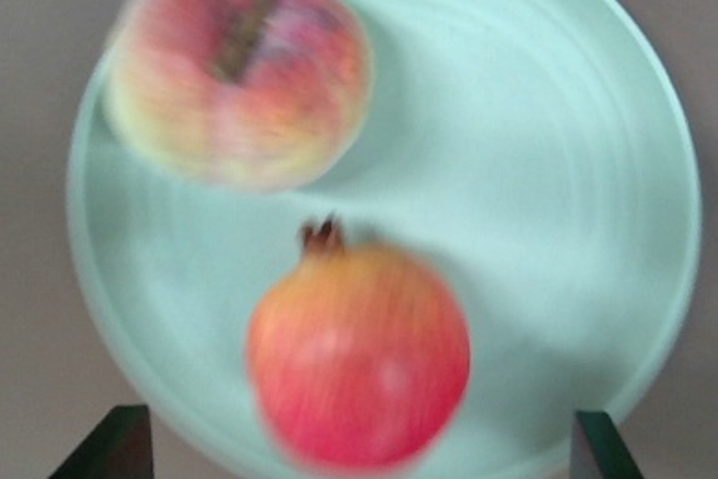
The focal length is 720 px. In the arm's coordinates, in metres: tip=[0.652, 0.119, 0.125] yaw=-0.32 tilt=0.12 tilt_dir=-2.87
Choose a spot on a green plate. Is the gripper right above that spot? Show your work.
Green plate: pixel (615, 183)
Where the gripper would land: (407, 288)
Error right in the image ~ 0.075 m
Error up in the image ~ 0.034 m
Image right, in the arm's axes = (cos(yaw), sin(yaw)) = (cos(-0.32), sin(-0.32)) = (0.949, -0.315)
Image up, in the arm's axes = (-sin(yaw), cos(yaw)) = (0.315, 0.949)
Move = error right * image right + error up * image up = 0.075 * (0.949, -0.315) + 0.034 * (0.315, 0.949) = (0.082, 0.009) m
New position = tip + move = (0.652, 0.119) + (0.082, 0.009) = (0.734, 0.128) m
Length of the move = sqrt(0.082**2 + 0.009**2) = 0.082 m
Lined up (within 0.02 m)? 0.082 >= 0.02, so no
